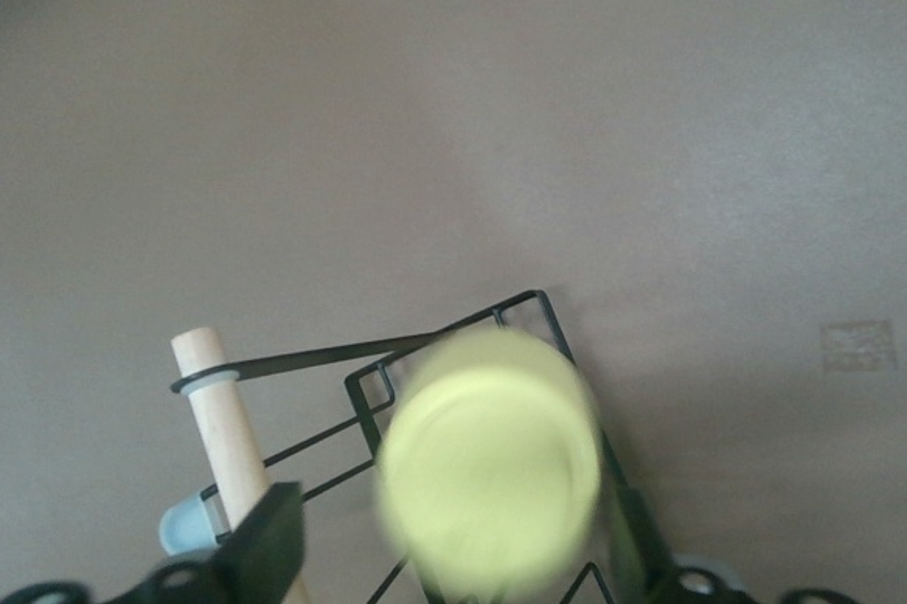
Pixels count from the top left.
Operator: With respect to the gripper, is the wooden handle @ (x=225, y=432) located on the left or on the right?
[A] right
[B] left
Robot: B
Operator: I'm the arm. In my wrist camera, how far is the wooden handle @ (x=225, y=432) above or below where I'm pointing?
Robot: 1.8 centimetres up
